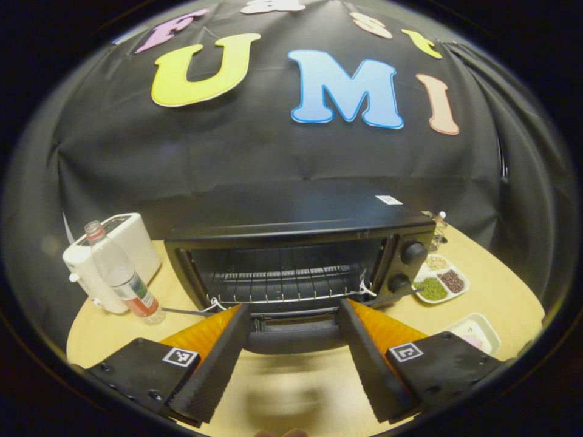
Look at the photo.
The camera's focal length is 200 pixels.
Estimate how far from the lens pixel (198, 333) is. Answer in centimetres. I'd say 9.0 centimetres.
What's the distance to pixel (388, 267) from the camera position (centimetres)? It's 22.8 centimetres away.
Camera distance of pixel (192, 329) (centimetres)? Approximately 9.2 centimetres.
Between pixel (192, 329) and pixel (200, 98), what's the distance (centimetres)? Approximately 56.1 centimetres.
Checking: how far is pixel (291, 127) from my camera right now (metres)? Pixel (291, 127) sits about 0.455 metres away.
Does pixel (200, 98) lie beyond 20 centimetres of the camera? Yes
